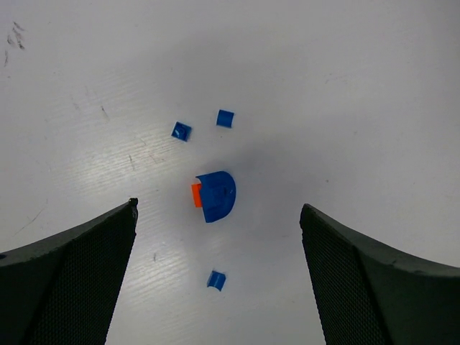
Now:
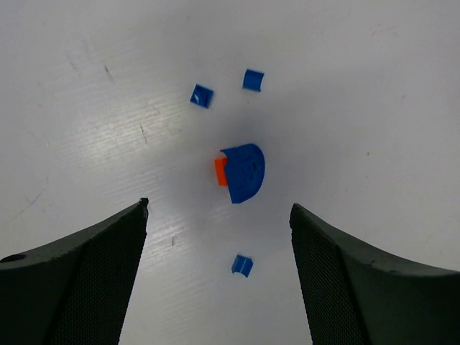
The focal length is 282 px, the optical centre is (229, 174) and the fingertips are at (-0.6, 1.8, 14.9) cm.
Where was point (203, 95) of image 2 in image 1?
[183, 131]
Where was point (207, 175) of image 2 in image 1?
[185, 198]
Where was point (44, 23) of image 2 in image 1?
[55, 73]
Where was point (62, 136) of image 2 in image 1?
[63, 163]
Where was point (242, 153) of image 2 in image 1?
[214, 179]
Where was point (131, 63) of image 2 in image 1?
[124, 104]
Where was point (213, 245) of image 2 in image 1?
[190, 261]
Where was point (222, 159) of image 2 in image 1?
[197, 184]
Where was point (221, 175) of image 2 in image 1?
[197, 197]
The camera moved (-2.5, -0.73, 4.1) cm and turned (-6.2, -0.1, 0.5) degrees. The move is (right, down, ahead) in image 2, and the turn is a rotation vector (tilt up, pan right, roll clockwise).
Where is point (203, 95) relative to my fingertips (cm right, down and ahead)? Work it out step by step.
Same point in image 1: (183, 131)
Lens distortion: small
Without the rotation = (183, 131) rotated by (6.2, 0.1, -0.5) degrees = (182, 100)
Parallax in x = 182 - 203 = -21 px
Pixels from centre = 182 - 229 = -47 px
Depth = (focal length * move right - pixels from centre * move ahead) / parallax = (282 * (-2.5) - (-47) * 4.1) / (-21) = (-705 - (-192.7)) / (-21) = -512.3 / (-21) = 24.4 cm
Right of the camera = (x - centre x) * depth / focal length = (203 - 229) * 24.4 / 282 = -2.2 cm
Down from the camera = (y - centre y) * depth / focal length = (95 - 174) * 24.4 / 282 = -6.8 cm
Offset = (right, down, depth) - fingertips = (-2.2, -6.8, 24.4) - (-0.6, 1.8, 14.9) = (-1.6, -8.6, 9.5) cm
Between the fingers? no
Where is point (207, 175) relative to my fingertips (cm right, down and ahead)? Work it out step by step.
Same point in image 1: (185, 198)
Lens distortion: small
Without the rotation = (185, 198) rotated by (6.2, 0.1, -0.5) degrees = (186, 168)
Parallax in x = 186 - 207 = -21 px
Pixels from centre = 186 - 229 = -43 px
Depth = (focal length * move right - pixels from centre * move ahead) / parallax = (282 * (-2.5) - (-43) * 4.1) / (-21) = (-705 - (-176.3)) / (-21) = -528.7 / (-21) = 25.2 cm
Right of the camera = (x - centre x) * depth / focal length = (207 - 229) * 25.2 / 282 = -2.0 cm
Down from the camera = (y - centre y) * depth / focal length = (175 - 174) * 25.2 / 282 = 0.1 cm
Offset = (right, down, depth) - fingertips = (-2.0, 0.1, 25.2) - (-0.6, 1.8, 14.9) = (-1.4, -1.7, 10.3) cm
Between the fingers? no
